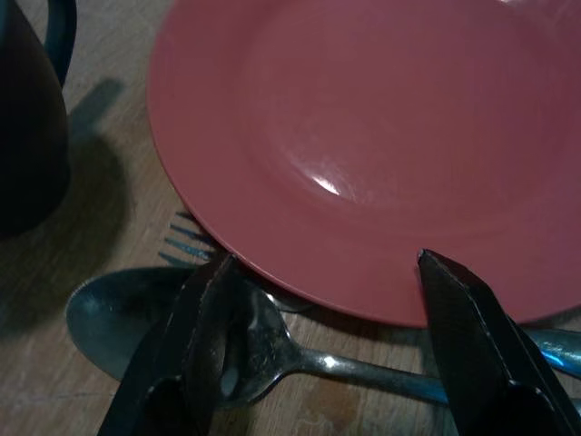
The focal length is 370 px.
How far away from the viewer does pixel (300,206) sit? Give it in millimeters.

128mm.

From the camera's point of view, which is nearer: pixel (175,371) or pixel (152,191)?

Pixel (175,371).

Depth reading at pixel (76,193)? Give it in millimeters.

144mm.

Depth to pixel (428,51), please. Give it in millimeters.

161mm.

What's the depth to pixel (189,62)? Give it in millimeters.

143mm.

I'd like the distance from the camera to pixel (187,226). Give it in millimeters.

136mm.

